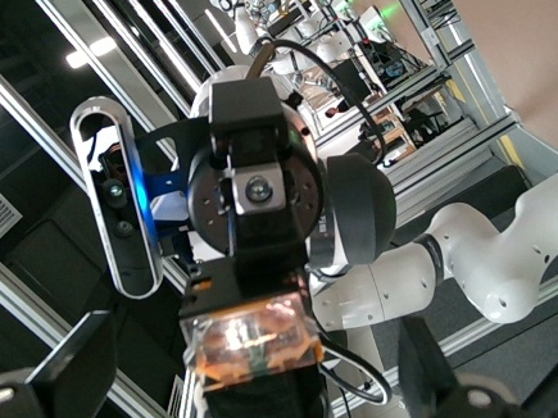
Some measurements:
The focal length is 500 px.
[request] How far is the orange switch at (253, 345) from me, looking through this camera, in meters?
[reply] 0.22 meters from the camera.
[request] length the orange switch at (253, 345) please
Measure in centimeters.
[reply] That's around 6 centimeters.
